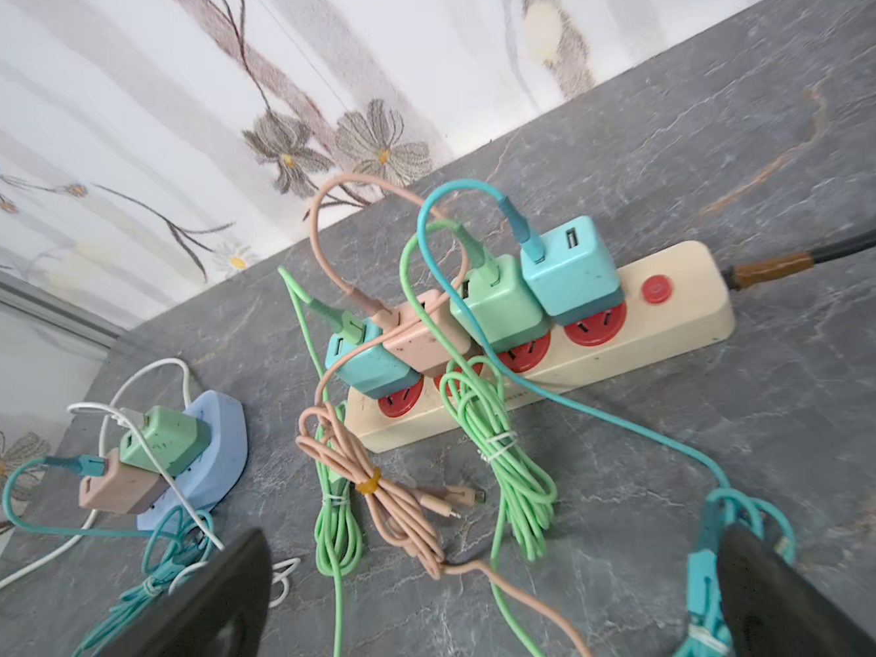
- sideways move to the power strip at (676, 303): right by 9cm
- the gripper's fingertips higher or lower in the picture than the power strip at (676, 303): lower
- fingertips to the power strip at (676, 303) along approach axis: 14cm
